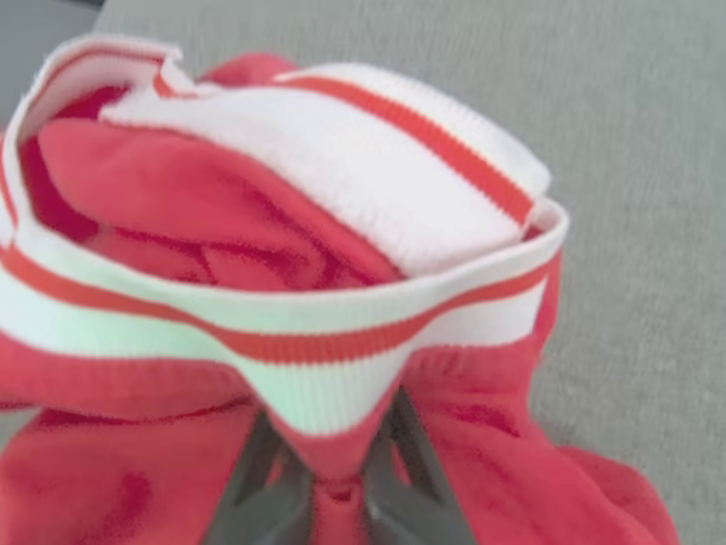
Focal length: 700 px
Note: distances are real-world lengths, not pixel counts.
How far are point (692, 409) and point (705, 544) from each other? 4.8 cm
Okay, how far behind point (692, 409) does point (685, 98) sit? 5.5 cm
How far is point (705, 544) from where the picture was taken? 24.7 cm
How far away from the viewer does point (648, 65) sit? 32.4 cm
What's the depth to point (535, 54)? 32.2 cm
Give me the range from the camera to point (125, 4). 34.2 cm
